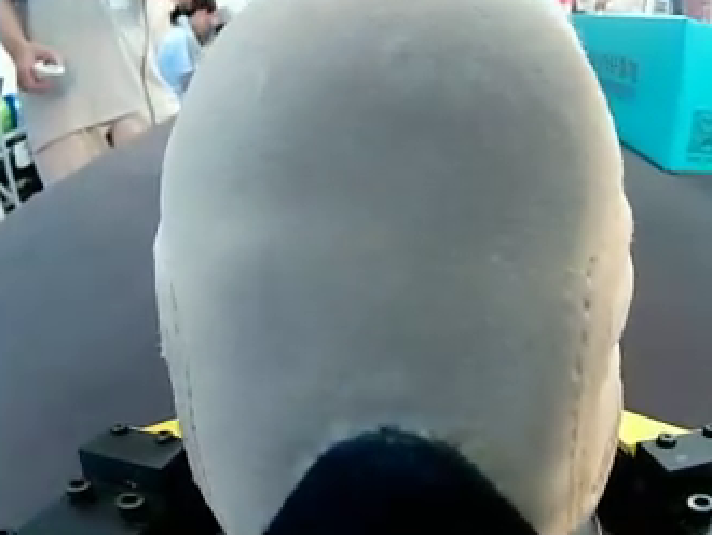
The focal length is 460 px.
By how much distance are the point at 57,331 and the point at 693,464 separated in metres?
0.255

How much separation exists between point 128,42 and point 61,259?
2.716 ft

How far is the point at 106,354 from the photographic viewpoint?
180mm

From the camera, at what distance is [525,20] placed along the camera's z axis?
49 mm

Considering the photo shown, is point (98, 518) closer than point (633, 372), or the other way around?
point (98, 518)

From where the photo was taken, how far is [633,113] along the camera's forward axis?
37.5 centimetres

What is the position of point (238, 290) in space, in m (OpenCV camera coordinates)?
(-0.015, 0.003, 0.058)

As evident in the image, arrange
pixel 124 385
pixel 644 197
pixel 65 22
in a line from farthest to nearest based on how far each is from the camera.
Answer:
pixel 65 22 → pixel 644 197 → pixel 124 385

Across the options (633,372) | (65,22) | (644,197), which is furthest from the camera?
(65,22)

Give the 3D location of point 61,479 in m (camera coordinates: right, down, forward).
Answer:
(-0.104, 0.073, 0.121)

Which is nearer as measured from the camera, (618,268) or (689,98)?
(618,268)

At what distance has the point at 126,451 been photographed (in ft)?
0.245

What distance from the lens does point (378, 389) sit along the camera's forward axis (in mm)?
55

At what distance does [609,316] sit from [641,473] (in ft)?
0.120

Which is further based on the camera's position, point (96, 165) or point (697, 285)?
point (96, 165)

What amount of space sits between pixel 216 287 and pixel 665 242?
0.257 meters

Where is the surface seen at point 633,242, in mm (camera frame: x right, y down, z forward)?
(158, -13, 226)

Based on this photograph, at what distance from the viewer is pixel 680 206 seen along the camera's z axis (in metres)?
0.264

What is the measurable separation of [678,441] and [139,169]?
500mm

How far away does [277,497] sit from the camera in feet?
0.193

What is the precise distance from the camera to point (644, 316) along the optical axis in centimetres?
16.9

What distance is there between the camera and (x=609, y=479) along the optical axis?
75mm

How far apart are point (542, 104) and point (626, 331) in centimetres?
15.1
